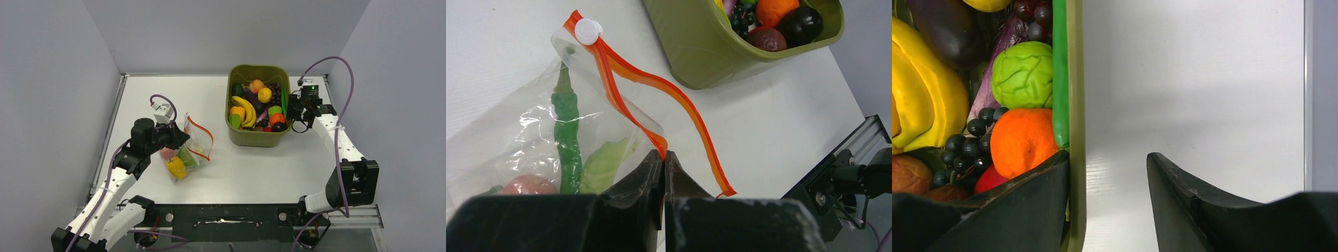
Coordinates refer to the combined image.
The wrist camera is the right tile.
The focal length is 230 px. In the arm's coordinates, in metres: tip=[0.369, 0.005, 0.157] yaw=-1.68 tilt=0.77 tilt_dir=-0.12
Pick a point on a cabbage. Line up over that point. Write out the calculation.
Cabbage: at (1022, 75)
Where the gripper would land: (1108, 127)
Gap right in the picture ≈ -0.068 m
Gap up in the picture ≈ 0.053 m
Picture right, in the arm's axes = (cos(yaw), sin(yaw)) = (cos(-1.68), sin(-1.68)) = (-0.109, -0.994)
Picture up, in the arm's axes = (-sin(yaw), cos(yaw)) = (0.994, -0.109)
Move = gap right × picture right + gap up × picture up = -0.068 × (-0.109, -0.994) + 0.053 × (0.994, -0.109) = (0.060, 0.062) m
New position = tip + move = (0.369, 0.005) + (0.060, 0.062) = (0.429, 0.067) m
Length of the move = √(0.060² + 0.062²) = 0.086 m
Lined up already (within 0.02 m)? 0.086 ≥ 0.02, so no
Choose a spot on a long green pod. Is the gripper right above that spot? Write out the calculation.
Long green pod: at (1060, 79)
Where the gripper would land: (1108, 127)
Gap right in the picture ≈ -0.033 m
Gap up in the picture ≈ 0.048 m
Picture right, in the arm's axes = (cos(yaw), sin(yaw)) = (cos(-1.68), sin(-1.68)) = (-0.109, -0.994)
Picture up, in the arm's axes = (-sin(yaw), cos(yaw)) = (0.994, -0.109)
Move = gap right × picture right + gap up × picture up = -0.033 × (-0.109, -0.994) + 0.048 × (0.994, -0.109) = (0.051, 0.028) m
New position = tip + move = (0.369, 0.005) + (0.051, 0.028) = (0.420, 0.033) m
Length of the move = √(0.051² + 0.028²) = 0.058 m
Lined up (within 0.02 m)? 0.058 ≥ 0.02, so no
